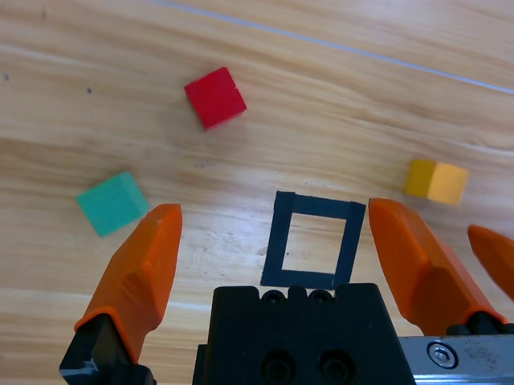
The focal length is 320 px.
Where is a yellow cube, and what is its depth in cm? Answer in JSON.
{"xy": [434, 180], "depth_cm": 31.3}
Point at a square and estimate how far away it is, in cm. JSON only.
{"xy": [116, 202], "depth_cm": 26.2}
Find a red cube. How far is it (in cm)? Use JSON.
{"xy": [214, 96], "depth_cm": 26.5}
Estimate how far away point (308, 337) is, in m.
0.066
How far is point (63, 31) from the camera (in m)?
0.274
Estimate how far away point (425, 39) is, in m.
0.332
